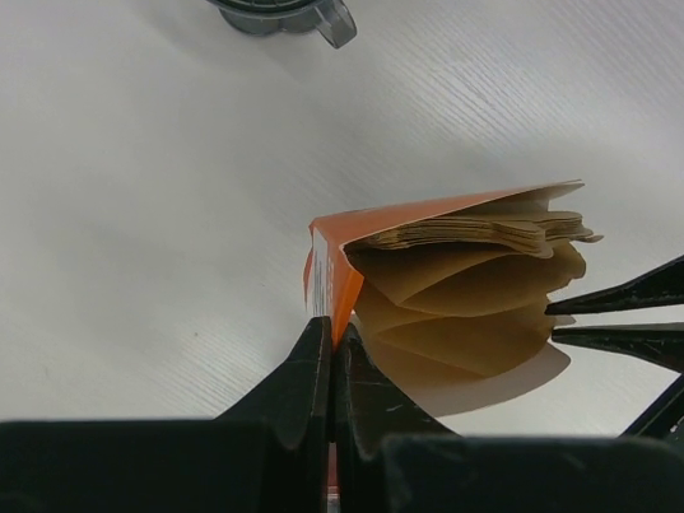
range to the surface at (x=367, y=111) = 328mm.
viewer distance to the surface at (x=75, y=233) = 330mm.
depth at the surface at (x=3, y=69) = 305mm.
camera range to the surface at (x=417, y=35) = 320mm.
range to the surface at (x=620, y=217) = 356mm.
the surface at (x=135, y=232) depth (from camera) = 332mm.
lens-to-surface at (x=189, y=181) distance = 328mm.
